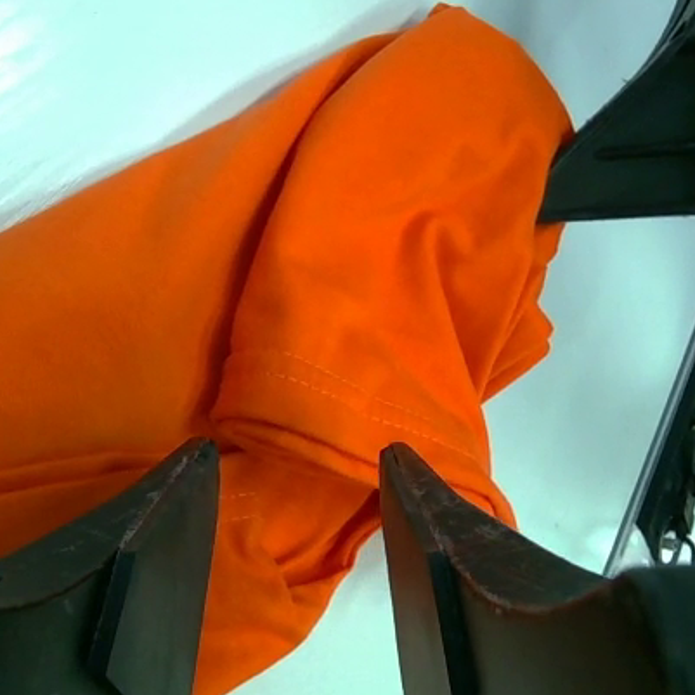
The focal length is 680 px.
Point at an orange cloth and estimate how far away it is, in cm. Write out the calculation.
Pixel: (305, 286)
Edge pixels: (88, 189), (314, 620)
Size in pixels = √((314 - 88)² + (620 - 189)²) = 487 px
Physical size ≈ 13.7 cm
Distance from the camera = focal length × physical size / size in pixels = 680 × 13.7 / 487 = 19.1 cm
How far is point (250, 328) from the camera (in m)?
0.18
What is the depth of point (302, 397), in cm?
17.9
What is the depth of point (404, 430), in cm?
20.2
